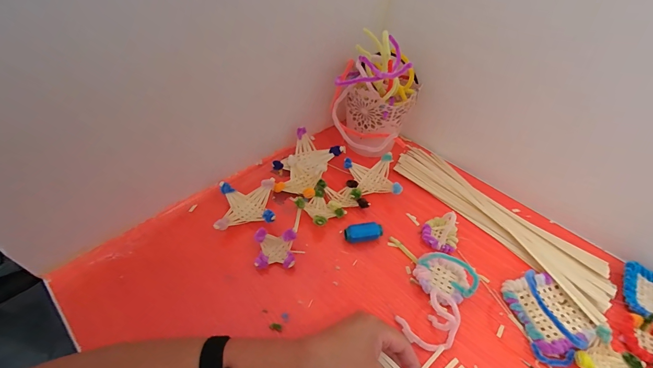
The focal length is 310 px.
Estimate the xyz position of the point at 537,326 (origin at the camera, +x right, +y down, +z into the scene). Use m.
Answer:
(0.266, 0.179, 0.387)

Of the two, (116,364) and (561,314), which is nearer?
(116,364)

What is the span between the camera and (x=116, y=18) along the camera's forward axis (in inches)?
5.89

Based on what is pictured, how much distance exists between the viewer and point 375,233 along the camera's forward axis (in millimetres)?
444

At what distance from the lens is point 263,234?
42.8cm

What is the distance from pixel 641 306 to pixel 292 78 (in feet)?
1.891

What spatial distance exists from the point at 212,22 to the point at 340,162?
0.315 metres

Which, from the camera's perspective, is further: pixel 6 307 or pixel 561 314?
pixel 6 307

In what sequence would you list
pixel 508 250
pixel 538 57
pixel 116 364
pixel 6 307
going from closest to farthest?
pixel 116 364, pixel 508 250, pixel 538 57, pixel 6 307

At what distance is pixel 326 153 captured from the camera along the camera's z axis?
1.824 feet

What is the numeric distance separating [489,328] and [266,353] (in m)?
0.278

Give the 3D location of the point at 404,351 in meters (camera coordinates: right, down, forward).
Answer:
(0.083, 0.179, 0.329)

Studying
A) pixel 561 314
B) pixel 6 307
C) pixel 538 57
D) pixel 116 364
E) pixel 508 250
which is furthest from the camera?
pixel 6 307

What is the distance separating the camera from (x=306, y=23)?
1.492ft

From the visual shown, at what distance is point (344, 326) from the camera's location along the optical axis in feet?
1.041

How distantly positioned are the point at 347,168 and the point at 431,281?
0.226 meters

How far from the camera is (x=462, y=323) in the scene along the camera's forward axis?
0.388 meters

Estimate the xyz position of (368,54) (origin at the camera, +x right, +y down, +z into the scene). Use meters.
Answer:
(0.064, -0.197, 0.470)

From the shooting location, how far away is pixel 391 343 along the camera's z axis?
32.0cm

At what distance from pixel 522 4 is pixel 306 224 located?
0.508m

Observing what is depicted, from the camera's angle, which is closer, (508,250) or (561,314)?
(561,314)

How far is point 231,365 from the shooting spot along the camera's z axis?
11.27 inches

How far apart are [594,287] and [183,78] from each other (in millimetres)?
576
